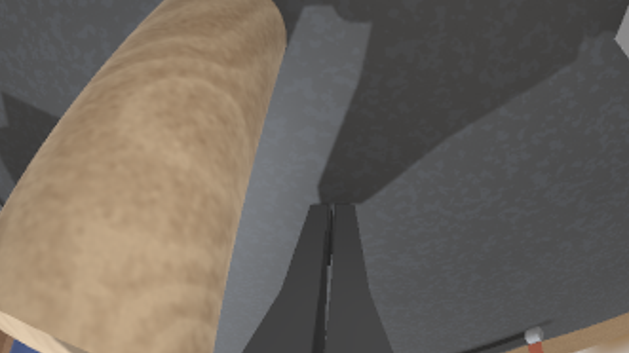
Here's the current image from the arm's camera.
Where's the pencil at column 489, row 350 relative to the claw, left or right? Use a full sentence.
The side of the gripper that the pencil at column 489, row 350 is on is the right.
Quick one: fingertip distance to the cylinder at column 141, row 198? Roughly is fine. Use a full sentence.
The straight-line distance between the gripper tips and the cylinder at column 141, row 198 is 0.08 m.
What direction, left or right, puts the gripper in line with the point at column 552, row 302? Use a full sentence.
With the gripper as reference, the point at column 552, row 302 sits to the right.
What's the z-distance of the point at column 552, row 302 from the camera? Roughly is fine. Use a full sentence.
Seen from the camera, the point at column 552, row 302 lies at a depth of 0.18 m.
If the gripper were to line up with the point at column 451, row 352, would it shift left or right? Use a full sentence.
The point at column 451, row 352 lies to the gripper's right.
